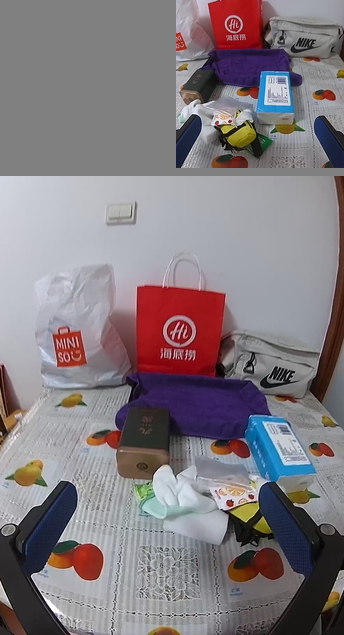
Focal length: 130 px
- how far the purple towel @ (248, 67) from the surface at (215, 74)
- Close to 14.9 cm.
- how far the small yellow pouch @ (241, 135) from the fruit-print packet @ (222, 117)
- Close to 6.9 cm.
- how far the dark tea tin @ (197, 88) from the blue tissue pack @ (275, 96)
- Close to 22.3 cm.
- how far the surface at (343, 69) from the surface at (298, 31)
- Close to 26.1 cm.
- how far the surface at (306, 125) from the surface at (230, 86)
- Close to 28.1 cm.
- how far the surface at (301, 93) from the surface at (192, 38)
- Close to 50.4 cm.
- The surface at (215, 74) is how far from the camera?
- Close to 44.1 cm.
